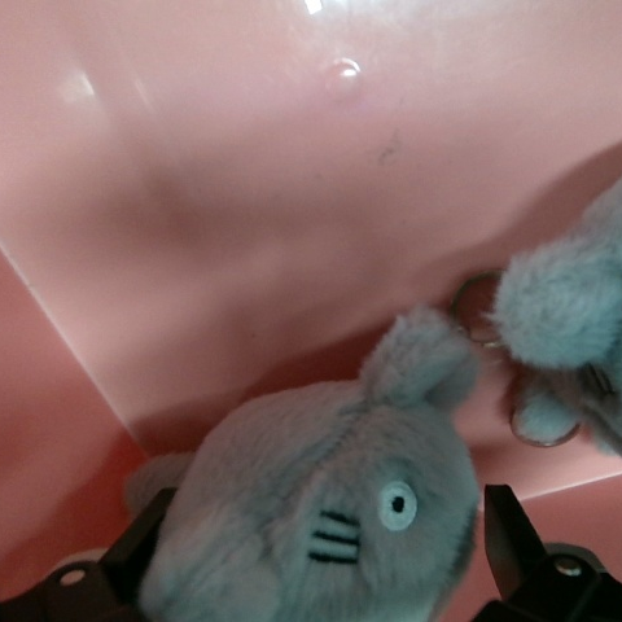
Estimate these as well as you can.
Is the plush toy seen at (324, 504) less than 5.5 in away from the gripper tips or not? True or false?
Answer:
True
